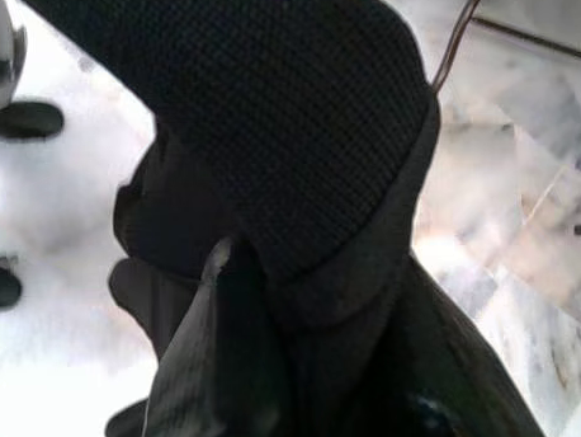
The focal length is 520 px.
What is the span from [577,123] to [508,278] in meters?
0.424

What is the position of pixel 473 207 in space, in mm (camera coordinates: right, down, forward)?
(378, -22, 1094)

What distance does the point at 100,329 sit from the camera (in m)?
0.828

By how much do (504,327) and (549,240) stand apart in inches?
8.92

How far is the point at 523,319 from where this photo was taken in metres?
1.101

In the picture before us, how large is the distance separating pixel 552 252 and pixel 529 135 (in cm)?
26.0

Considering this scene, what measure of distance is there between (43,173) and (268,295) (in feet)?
2.828

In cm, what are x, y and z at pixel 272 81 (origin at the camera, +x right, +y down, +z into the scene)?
(-0.2, -1.5, 5.6)

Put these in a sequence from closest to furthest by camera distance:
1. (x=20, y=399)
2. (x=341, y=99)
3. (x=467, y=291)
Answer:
1. (x=341, y=99)
2. (x=20, y=399)
3. (x=467, y=291)

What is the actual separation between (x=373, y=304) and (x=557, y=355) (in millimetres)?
1224

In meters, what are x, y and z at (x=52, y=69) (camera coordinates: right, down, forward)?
(-0.407, -0.255, 0.847)

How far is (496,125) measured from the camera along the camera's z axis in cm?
114.4

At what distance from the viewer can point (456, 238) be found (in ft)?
3.507

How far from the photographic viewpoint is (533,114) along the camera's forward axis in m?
1.187

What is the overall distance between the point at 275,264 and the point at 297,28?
0.026 m

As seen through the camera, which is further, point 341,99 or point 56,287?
point 56,287

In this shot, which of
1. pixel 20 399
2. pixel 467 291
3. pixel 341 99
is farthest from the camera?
pixel 467 291

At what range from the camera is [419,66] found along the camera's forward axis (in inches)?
2.41

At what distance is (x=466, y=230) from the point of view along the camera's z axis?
3.543 feet

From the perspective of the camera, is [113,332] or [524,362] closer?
[113,332]

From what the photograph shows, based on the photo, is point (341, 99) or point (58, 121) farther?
point (58, 121)

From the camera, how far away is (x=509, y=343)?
1080 millimetres

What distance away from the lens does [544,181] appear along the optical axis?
117.4cm
